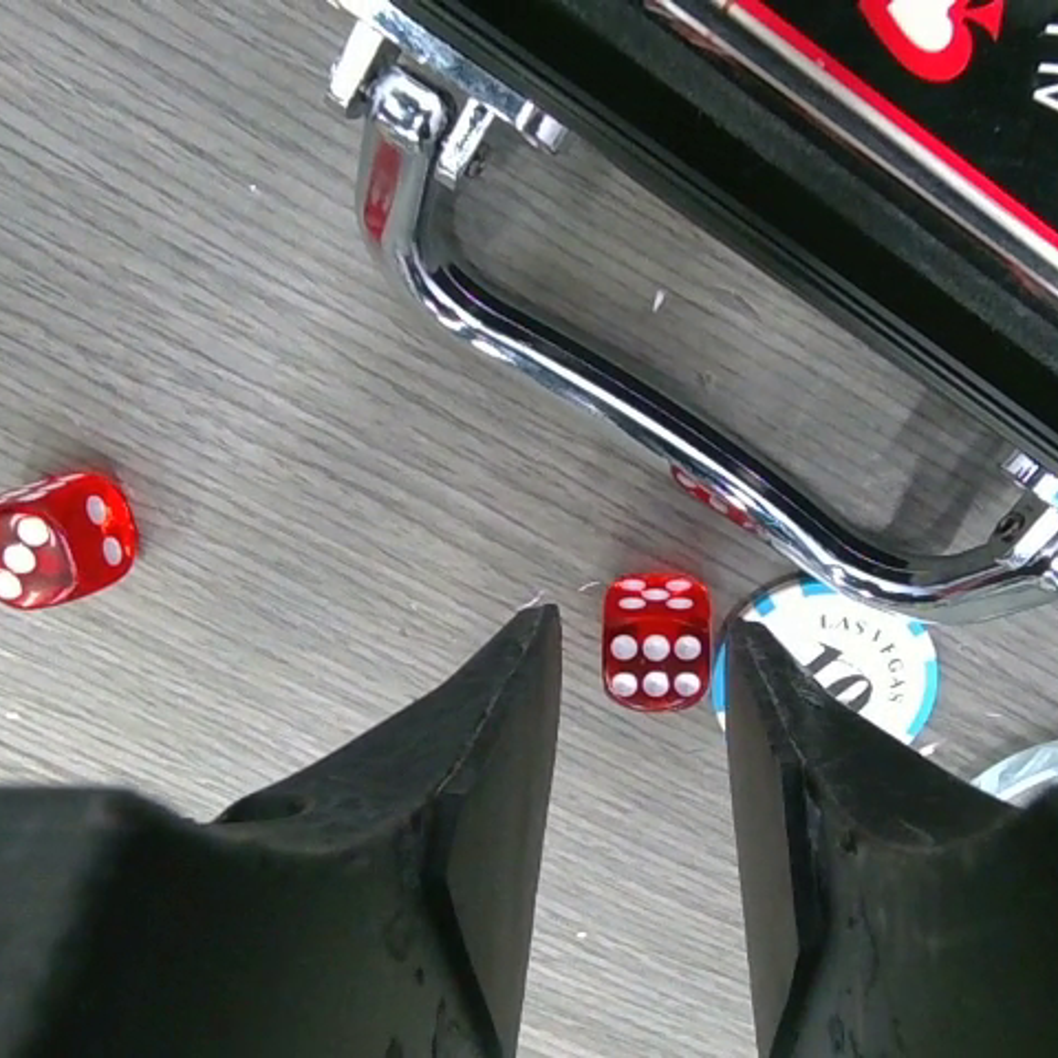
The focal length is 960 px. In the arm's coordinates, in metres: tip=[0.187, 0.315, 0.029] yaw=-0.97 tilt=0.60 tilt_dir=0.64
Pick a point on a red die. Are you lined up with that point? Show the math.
Red die: at (49, 534)
Where the gripper would land if lowered vertically: (637, 623)
Gap right in the image ≈ -0.090 m
Gap up in the image ≈ 0.016 m
Image right, in the arm's axes = (cos(yaw), sin(yaw)) = (cos(-0.97), sin(-0.97)) = (0.565, -0.825)
Image up, in the arm's axes = (-sin(yaw), cos(yaw)) = (0.825, 0.565)
Move = gap right × image right + gap up × image up = -0.090 × (0.565, -0.825) + 0.016 × (0.825, 0.565) = (-0.038, 0.083) m
Target = tip + move = (0.187, 0.315) + (-0.038, 0.083) = (0.149, 0.398) m
Distance to move = √((-0.038)² + 0.083²) = 0.091 m
Lined up (within 0.02 m)? 0.091 ≥ 0.02, so no
